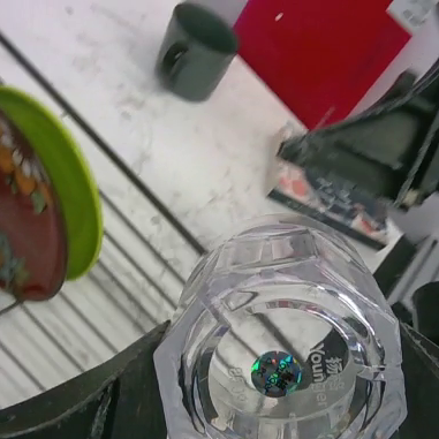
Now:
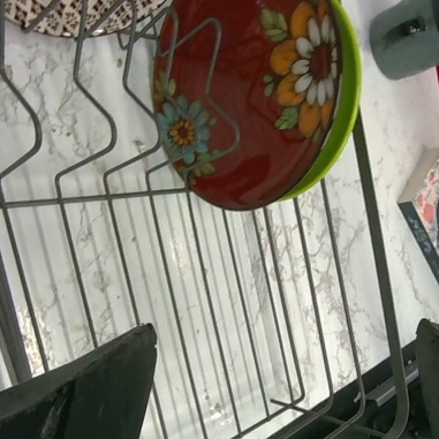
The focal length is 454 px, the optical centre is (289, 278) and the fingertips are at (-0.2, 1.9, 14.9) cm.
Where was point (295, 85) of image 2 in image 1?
[24, 173]
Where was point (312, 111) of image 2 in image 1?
[43, 186]
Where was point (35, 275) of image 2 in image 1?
out of view
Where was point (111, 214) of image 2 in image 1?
out of view
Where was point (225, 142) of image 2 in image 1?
[20, 247]
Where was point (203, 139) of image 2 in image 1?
[9, 255]
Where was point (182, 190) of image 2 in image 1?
[14, 305]
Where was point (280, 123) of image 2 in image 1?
[37, 209]
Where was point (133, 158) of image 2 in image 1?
out of view
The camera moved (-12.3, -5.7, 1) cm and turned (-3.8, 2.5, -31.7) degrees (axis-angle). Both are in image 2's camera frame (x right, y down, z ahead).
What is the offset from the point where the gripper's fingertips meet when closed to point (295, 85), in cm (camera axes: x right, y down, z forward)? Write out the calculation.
Match in image 1: (24, 173)
Lens distortion: small
Corrected for the turn = (24, 173) rotated by (3.8, -2.5, 31.7) degrees = (99, 3)
Shift in x = 99 - 295 = -196 px
Pixels from centre = 99 - 289 = -190 px
Depth = (focal length · move right - pixels from centre · move ahead) / shift = (454 · (-12.3) - (-190) · 1) / (-196) = (-5584.2 - (-190)) / (-196) = -5394.2 / (-196) = 27.5 cm
Right of the camera = (x - centre x) · depth / focal length = (295 - 289) · 27.5 / 454 = 0.4 cm
Down from the camera = (y - centre y) · depth / focal length = (85 - 278) · 27.5 / 454 = -11.7 cm
Offset = (right, down, depth) - fingertips = (0.4, -11.7, 27.5) - (-0.2, 1.9, 14.9) = (0.6, -13.6, 12.6) cm
If I closed now, would that point be between the fingertips? no
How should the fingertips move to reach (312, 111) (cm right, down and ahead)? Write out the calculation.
Match in image 1: (43, 186)
Lens distortion: small
Corrected for the turn = (43, 186) rotated by (3.8, -2.5, 31.7) degrees = (109, 26)
Shift in x = 109 - 312 = -203 px
Pixels from centre = 109 - 289 = -180 px
Depth = (focal length · move right - pixels from centre · move ahead) / shift = (454 · (-12.3) - (-180) · 1) / (-203) = (-5584.2 - (-180)) / (-203) = -5404.2 / (-203) = 26.6 cm
Right of the camera = (x - centre x) · depth / focal length = (312 - 289) · 26.6 / 454 = 1.3 cm
Down from the camera = (y - centre y) · depth / focal length = (111 - 278) · 26.6 / 454 = -9.8 cm
Offset = (right, down, depth) - fingertips = (1.3, -9.8, 26.6) - (-0.2, 1.9, 14.9) = (1.5, -11.7, 11.7) cm
If I closed now, would that point be between the fingertips? no
